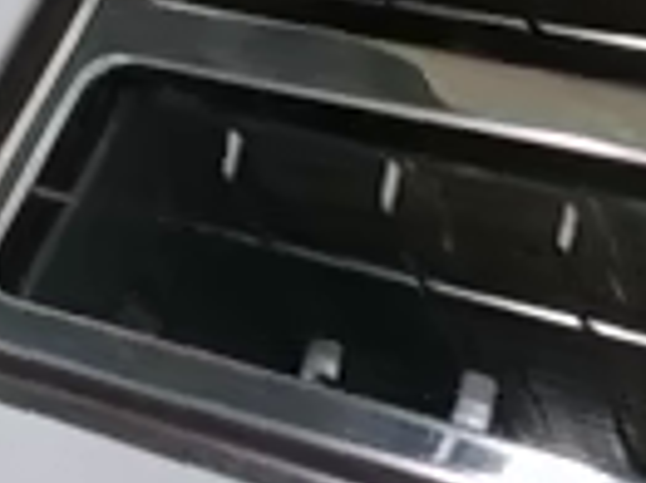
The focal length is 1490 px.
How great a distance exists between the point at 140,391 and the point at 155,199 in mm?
43

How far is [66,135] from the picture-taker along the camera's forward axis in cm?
20.5

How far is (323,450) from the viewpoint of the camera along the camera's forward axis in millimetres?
172

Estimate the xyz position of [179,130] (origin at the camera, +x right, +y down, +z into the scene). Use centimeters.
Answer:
(-2.0, -1.6, 21.3)

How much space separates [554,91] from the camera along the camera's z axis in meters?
0.19

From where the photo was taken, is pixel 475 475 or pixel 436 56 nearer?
pixel 475 475

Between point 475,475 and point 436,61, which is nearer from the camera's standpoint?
point 475,475

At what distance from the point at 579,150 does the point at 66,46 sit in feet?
0.24

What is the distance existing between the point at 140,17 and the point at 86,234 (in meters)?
0.03

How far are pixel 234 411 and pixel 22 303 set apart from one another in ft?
0.11

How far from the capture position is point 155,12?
209 millimetres

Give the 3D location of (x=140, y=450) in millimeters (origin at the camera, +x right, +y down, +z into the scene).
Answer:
(-21, 24, 178)

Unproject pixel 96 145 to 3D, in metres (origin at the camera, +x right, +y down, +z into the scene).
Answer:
(-0.032, -0.013, 0.208)

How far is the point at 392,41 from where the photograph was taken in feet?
0.65

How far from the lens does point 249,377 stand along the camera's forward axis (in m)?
0.18

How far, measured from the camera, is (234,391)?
0.18 metres

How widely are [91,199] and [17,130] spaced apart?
14 mm

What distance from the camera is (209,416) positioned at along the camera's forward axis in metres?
0.18

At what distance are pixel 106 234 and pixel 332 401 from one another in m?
0.05

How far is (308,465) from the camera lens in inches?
6.79
